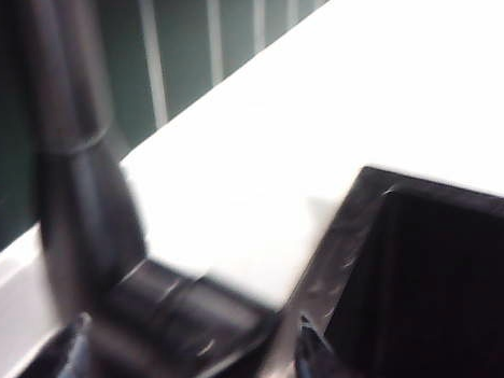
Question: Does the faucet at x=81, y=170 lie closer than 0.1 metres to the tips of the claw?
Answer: Yes

